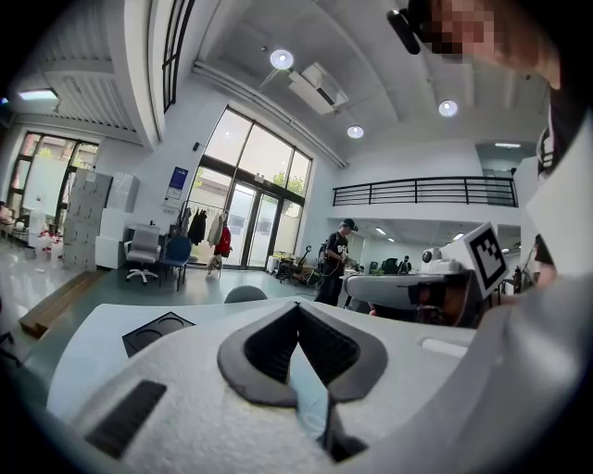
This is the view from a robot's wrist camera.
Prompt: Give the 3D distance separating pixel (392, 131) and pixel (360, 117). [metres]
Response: The distance of pixel (392, 131) from pixel (360, 117) is about 1.43 m.

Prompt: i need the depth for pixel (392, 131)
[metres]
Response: The camera is separated from pixel (392, 131) by 4.12 m.

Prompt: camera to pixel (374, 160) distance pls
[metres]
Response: The camera sees pixel (374, 160) at a depth of 4.68 m.

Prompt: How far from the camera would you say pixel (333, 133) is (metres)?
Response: Looking through the camera, pixel (333, 133) is about 5.16 m away.

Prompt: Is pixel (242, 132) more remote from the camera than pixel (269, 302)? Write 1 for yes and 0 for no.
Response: 1

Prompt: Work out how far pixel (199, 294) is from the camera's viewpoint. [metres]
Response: From the look of it, pixel (199, 294) is 1.89 m from the camera.

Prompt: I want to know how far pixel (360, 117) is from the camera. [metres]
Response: From the look of it, pixel (360, 117) is 3.97 m from the camera.

